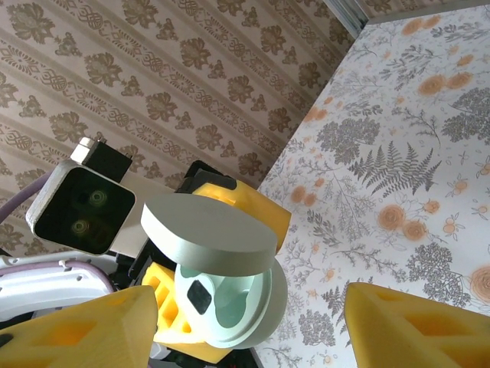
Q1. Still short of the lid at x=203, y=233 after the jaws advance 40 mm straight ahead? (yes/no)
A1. No

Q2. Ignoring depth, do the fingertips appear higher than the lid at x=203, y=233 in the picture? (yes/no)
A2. No

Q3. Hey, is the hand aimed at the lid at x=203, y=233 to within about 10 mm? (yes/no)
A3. No

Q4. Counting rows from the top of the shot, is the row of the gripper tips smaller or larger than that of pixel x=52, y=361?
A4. Smaller

